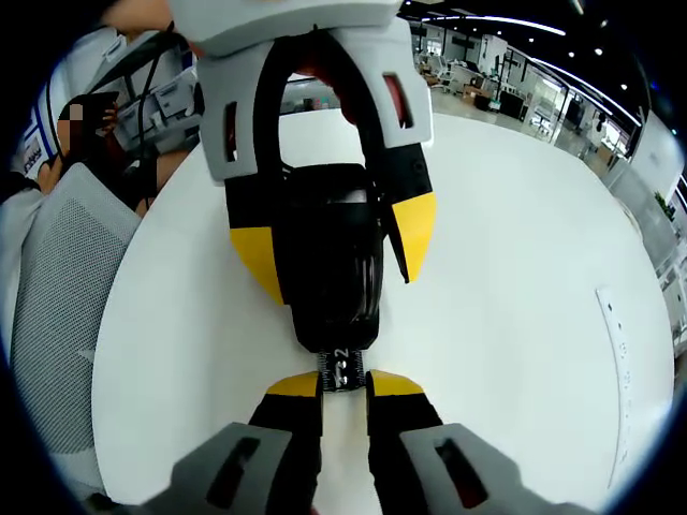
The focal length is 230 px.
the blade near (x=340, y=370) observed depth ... 4.4 inches
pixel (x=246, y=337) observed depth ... 5.4 inches
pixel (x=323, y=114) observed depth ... 14.5 inches
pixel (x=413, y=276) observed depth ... 4.6 inches
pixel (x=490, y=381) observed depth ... 4.5 inches
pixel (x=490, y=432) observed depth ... 3.7 inches
